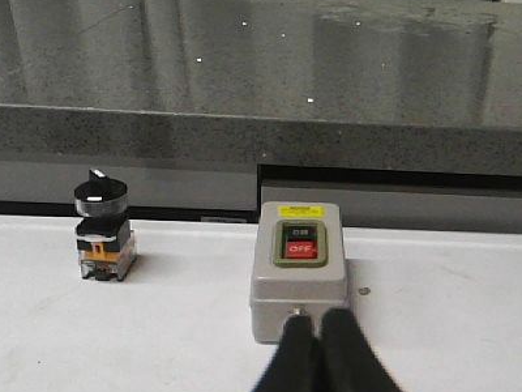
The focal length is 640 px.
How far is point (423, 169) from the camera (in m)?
0.51
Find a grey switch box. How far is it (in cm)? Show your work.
Pixel: (299, 272)
Edges: (253, 271), (346, 271)
Span in the image = 346 − 253 = 93 px
Actual span ≈ 5.6 cm
Distance = focal length × actual span / span in the image = 640 × 5.6 / 93 = 38.5 cm
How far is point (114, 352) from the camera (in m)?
0.39
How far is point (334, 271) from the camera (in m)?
0.39
